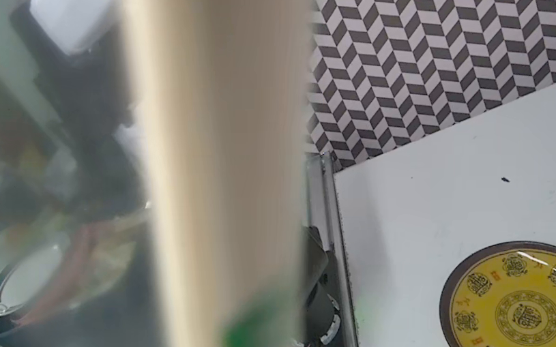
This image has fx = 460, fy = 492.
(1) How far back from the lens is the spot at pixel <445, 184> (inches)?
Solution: 25.3 inches
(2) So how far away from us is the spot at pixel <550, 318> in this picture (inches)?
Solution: 18.6 inches
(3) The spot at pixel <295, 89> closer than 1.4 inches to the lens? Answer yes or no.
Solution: no
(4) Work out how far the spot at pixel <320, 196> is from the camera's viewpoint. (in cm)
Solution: 72.0 centimetres
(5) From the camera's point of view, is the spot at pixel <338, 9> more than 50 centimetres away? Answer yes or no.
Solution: yes
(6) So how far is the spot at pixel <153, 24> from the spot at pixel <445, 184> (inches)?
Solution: 25.4 inches
